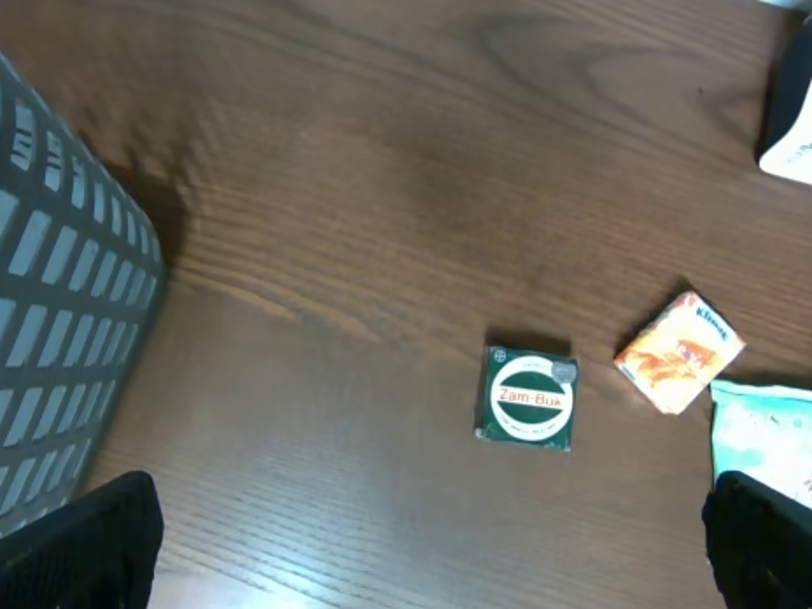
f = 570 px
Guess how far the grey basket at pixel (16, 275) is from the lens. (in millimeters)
216 millimetres
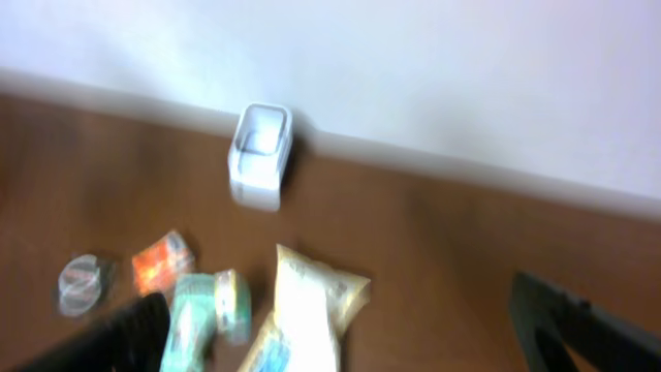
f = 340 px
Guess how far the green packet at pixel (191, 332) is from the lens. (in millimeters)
422 millimetres
